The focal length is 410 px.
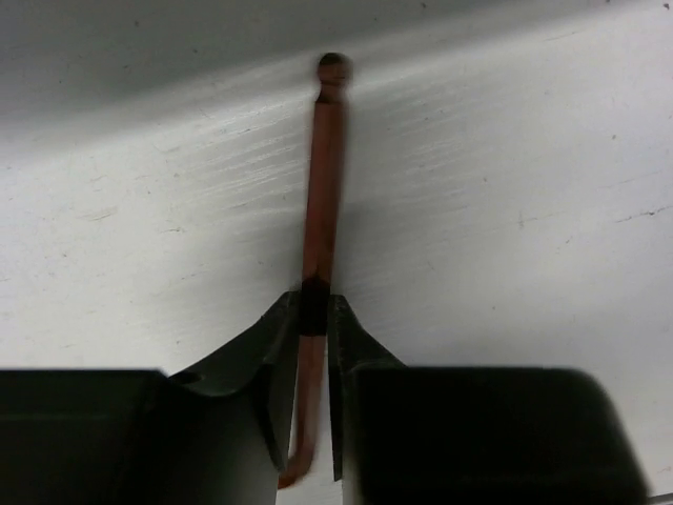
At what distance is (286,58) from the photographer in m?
0.12

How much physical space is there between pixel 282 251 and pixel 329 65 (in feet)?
0.20

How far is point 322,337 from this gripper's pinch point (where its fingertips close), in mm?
14

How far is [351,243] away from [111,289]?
8.7 cm

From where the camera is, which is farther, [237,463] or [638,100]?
[638,100]

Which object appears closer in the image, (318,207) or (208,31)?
(208,31)

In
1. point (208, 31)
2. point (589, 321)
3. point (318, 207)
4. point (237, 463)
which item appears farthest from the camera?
point (589, 321)

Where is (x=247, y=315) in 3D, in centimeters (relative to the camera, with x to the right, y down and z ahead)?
(-3.0, 2.1, 15.2)

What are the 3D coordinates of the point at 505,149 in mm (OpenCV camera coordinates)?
(55, -34, 129)

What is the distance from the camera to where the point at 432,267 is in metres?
0.15

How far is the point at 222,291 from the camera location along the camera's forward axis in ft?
0.48

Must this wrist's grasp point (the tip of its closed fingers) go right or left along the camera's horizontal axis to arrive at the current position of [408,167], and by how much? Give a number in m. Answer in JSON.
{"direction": "right", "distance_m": 0.031}

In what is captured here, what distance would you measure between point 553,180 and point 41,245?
0.565ft

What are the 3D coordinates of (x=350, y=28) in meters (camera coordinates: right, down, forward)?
(0.006, -0.063, 0.113)

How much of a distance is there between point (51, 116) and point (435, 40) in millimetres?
114

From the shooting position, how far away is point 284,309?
0.12 metres

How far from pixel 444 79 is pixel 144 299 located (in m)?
0.12

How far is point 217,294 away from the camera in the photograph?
0.15m

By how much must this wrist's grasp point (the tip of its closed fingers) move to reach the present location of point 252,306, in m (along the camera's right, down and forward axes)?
(-0.022, 0.001, 0.001)

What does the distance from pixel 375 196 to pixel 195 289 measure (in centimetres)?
7.2

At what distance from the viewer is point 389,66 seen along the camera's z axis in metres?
0.12

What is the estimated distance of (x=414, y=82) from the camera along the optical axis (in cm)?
12.0

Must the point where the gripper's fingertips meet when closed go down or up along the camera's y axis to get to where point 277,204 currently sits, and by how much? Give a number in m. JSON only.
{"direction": "up", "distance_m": 0.034}

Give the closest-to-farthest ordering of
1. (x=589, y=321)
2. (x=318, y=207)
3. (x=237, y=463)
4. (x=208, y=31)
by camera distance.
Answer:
1. (x=237, y=463)
2. (x=208, y=31)
3. (x=318, y=207)
4. (x=589, y=321)

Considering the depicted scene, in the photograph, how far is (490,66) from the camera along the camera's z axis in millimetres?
118

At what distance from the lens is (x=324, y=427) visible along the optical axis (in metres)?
0.17

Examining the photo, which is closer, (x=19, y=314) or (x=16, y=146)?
(x=16, y=146)
